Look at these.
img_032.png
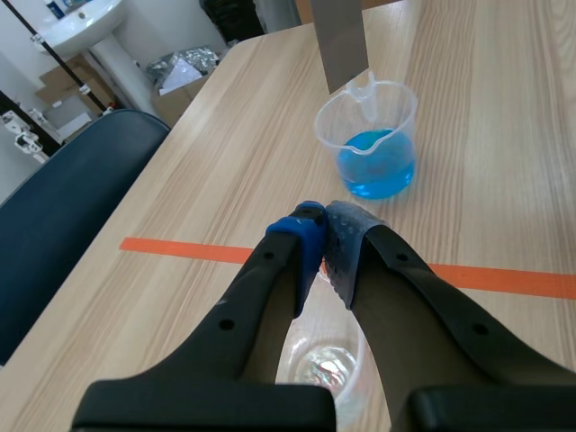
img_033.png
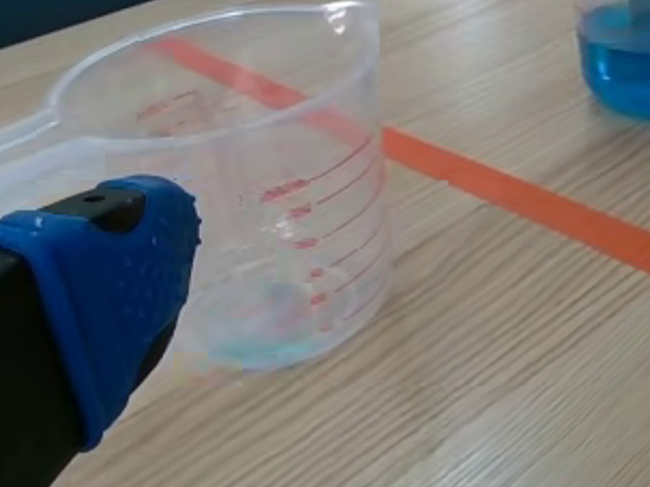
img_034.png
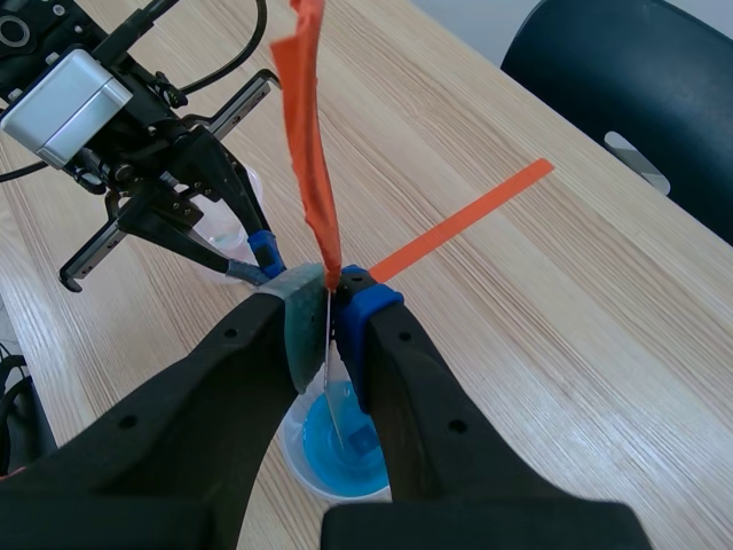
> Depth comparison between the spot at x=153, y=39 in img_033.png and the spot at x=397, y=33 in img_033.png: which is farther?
spot at x=397, y=33 in img_033.png
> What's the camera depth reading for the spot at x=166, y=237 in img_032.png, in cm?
45.4
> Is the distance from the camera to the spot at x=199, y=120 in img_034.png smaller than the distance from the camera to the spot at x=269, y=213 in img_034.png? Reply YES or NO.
YES
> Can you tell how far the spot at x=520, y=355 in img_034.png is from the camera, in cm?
39.3
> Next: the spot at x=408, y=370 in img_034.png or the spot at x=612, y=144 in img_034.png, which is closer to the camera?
spot at x=408, y=370 in img_034.png
